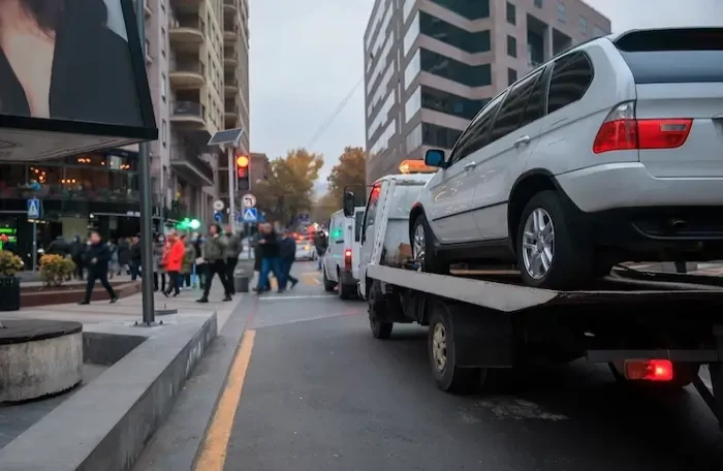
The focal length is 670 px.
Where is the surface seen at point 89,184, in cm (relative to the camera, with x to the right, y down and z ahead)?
(-1285, -241, 3184)

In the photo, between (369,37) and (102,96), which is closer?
(102,96)

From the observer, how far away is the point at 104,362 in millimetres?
7344

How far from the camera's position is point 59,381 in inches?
228

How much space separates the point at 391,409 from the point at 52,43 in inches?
171

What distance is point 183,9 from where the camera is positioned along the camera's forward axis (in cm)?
4291

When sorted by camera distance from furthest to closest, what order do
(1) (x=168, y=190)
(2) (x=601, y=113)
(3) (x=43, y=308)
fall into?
1. (1) (x=168, y=190)
2. (3) (x=43, y=308)
3. (2) (x=601, y=113)

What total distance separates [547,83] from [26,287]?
13.5 metres

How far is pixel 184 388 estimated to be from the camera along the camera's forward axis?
6129 mm

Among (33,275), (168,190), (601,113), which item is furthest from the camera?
(168,190)

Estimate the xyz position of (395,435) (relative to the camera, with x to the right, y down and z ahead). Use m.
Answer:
(0.24, 1.44, 4.86)

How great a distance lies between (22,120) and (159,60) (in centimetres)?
3327

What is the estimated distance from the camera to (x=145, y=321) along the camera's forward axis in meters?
7.70

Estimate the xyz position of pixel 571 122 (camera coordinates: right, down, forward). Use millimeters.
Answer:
(1355, -729, 4348)

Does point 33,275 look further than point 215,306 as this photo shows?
Yes

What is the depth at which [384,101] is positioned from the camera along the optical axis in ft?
216

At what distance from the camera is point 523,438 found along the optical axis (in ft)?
15.5

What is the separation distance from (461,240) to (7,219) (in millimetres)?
27930

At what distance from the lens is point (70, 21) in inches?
241

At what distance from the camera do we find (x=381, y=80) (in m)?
68.1

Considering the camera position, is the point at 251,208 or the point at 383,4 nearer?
the point at 251,208

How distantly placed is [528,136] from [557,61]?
0.61 meters

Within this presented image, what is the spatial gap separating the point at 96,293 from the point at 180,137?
29751 mm
